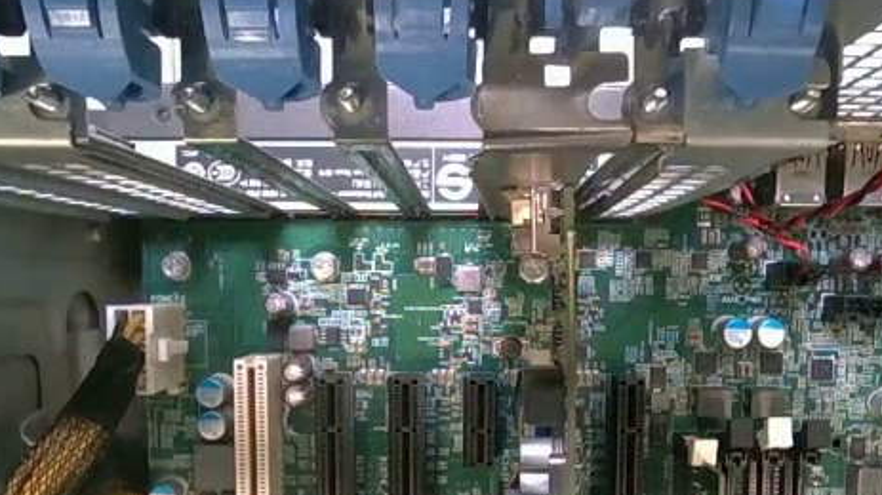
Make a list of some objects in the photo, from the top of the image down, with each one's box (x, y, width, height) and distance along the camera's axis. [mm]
1. silver capacitor: [834, 248, 40, 26], 199 mm
2. silver capacitor: [282, 354, 32, 29], 206 mm
3. black expansion slot: [461, 373, 36, 93], 209 mm
4. silver capacitor: [284, 383, 30, 24], 204 mm

